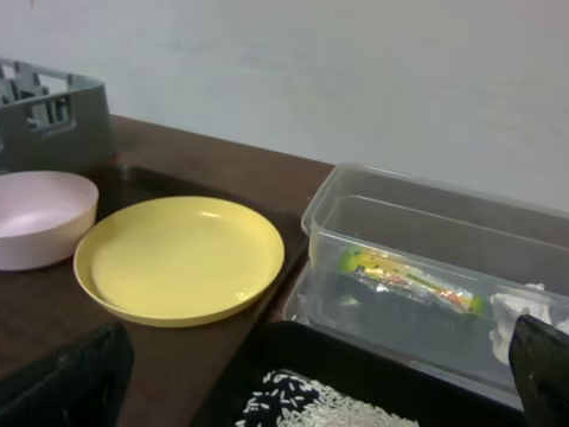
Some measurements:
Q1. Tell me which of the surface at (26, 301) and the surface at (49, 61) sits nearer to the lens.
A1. The surface at (26, 301).

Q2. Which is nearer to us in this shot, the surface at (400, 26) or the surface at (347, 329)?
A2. The surface at (347, 329).

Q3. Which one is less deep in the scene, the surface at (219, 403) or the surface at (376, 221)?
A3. The surface at (219, 403).

